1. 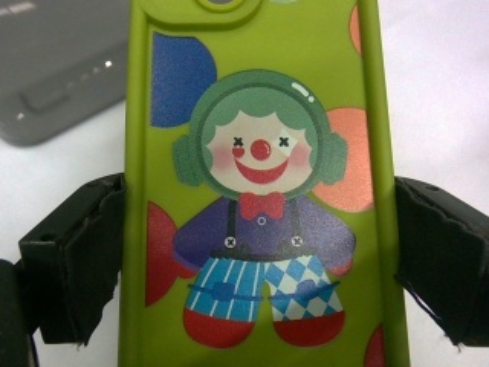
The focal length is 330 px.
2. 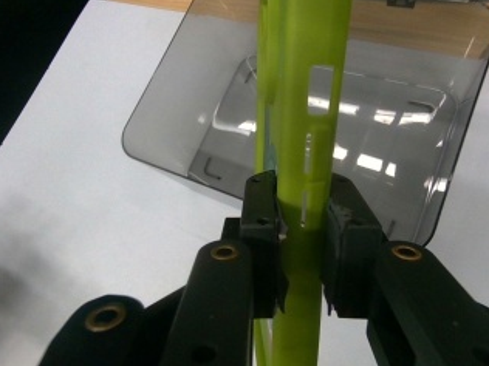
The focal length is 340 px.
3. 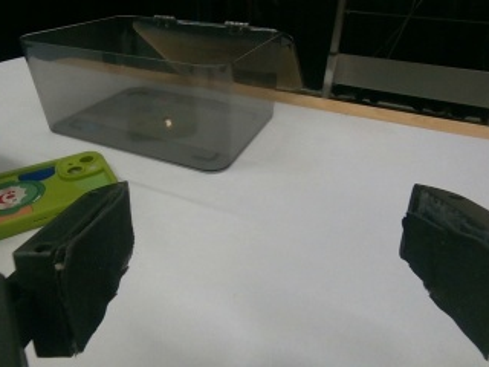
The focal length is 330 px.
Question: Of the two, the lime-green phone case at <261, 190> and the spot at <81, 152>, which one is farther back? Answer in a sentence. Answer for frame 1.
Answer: The spot at <81, 152> is the more distant one.

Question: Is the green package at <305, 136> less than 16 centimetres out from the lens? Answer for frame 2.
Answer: yes

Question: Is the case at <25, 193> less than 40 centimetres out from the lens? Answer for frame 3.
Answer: yes

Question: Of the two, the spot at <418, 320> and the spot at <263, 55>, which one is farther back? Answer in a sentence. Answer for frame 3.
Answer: The spot at <263, 55> is farther.

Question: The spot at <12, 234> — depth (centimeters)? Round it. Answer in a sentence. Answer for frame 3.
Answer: It's roughly 23 centimetres from the lens.

